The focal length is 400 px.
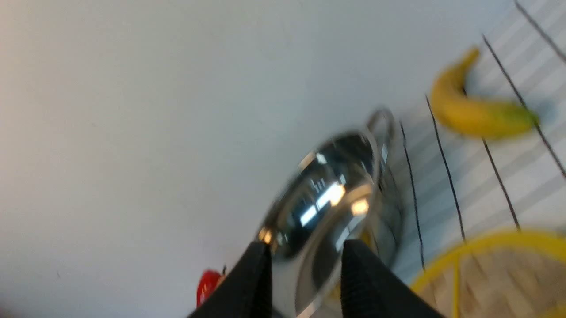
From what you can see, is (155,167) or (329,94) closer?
(329,94)

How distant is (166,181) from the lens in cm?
69.8

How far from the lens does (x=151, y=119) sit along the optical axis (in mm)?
639

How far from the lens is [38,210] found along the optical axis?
2.496 feet

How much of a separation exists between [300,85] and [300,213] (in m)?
0.195

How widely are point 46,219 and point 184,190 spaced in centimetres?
29.5

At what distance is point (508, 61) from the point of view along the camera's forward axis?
17.90 inches

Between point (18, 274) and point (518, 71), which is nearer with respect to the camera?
point (518, 71)

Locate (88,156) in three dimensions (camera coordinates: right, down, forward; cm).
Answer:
(-34.6, -1.6, 68.6)

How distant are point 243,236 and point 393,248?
37.5 cm

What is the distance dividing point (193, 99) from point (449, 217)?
403 mm

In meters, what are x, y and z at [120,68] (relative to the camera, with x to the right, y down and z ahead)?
(-0.254, -0.145, 0.598)

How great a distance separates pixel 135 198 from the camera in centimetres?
72.4

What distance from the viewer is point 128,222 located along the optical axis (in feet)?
2.476

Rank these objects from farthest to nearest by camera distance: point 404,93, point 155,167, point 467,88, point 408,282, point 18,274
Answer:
point 18,274 → point 155,167 → point 404,93 → point 467,88 → point 408,282

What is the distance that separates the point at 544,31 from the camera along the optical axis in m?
0.425

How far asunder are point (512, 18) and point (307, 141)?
315 millimetres

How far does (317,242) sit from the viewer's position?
2.000 feet

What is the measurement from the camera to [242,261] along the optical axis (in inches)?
3.91

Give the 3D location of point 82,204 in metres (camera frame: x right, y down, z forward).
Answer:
(-0.386, 0.071, 0.742)

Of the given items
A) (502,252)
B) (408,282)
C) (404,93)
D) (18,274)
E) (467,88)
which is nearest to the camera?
(502,252)

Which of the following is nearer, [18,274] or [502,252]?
[502,252]

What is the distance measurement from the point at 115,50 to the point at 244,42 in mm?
191
